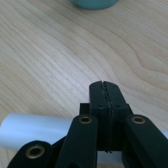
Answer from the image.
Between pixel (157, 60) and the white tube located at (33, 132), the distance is 4.5 in.
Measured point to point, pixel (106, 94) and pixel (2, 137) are 3.2 in apart.
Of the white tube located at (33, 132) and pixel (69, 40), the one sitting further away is pixel (69, 40).
